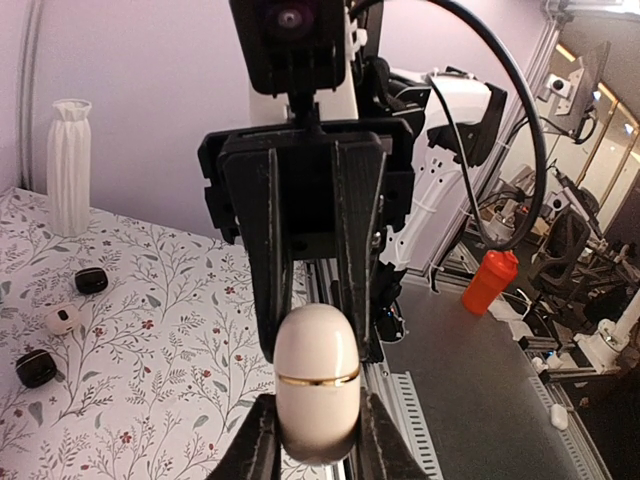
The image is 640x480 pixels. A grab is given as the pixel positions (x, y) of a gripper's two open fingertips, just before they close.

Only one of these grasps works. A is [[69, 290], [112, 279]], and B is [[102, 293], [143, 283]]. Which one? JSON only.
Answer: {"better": "A", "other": "misses"}

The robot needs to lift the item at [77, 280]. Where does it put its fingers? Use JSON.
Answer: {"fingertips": [[70, 288], [113, 280]]}

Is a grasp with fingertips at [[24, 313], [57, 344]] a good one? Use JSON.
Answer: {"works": false, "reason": "slips"}

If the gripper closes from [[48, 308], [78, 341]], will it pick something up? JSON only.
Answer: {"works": true}

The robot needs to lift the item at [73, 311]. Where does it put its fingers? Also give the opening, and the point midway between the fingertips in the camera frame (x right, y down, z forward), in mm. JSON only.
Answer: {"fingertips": [[42, 333], [83, 310]], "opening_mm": 75, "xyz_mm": [-351, 120, 373]}

